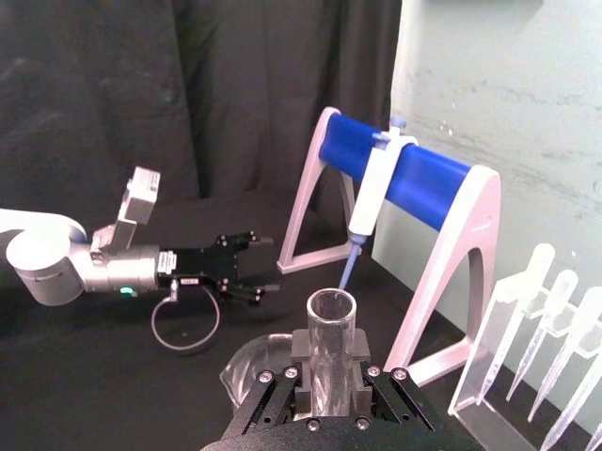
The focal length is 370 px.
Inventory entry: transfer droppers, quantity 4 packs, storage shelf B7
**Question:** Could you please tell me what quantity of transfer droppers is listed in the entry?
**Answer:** The entry lists 4 packs of transfer droppers.

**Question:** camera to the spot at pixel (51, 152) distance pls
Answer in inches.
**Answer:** 27.8 in.

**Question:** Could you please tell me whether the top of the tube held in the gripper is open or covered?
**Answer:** The top of the tube is open.

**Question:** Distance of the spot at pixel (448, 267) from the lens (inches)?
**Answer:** 14.2 in.

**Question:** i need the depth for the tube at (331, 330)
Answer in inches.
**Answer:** 5.1 in.

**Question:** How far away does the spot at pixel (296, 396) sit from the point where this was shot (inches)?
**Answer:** 5.2 in.

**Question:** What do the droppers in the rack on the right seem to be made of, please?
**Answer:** Translucent plastic

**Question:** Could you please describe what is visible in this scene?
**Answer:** A gripper in the foreground holds a clear tube above a dark surface, with a clear container just behind it. A pipette hangs on a blue and pale pink stand, and several plastic droppers sit in a rack on the right. Another robot arm with a black gripper reaches in from the left, in front of a dark curtain.

